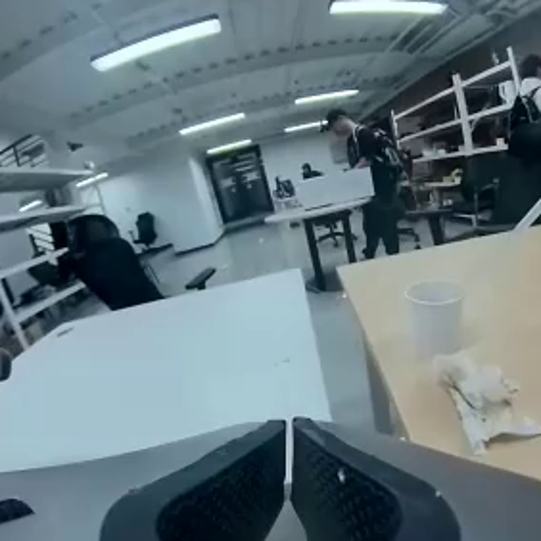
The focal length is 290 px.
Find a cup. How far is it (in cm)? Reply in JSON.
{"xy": [432, 317], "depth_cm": 30.0}
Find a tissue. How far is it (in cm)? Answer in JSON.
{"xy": [484, 390], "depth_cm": 21.3}
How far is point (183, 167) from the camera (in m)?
5.169
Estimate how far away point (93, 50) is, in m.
2.166
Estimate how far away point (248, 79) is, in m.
4.066
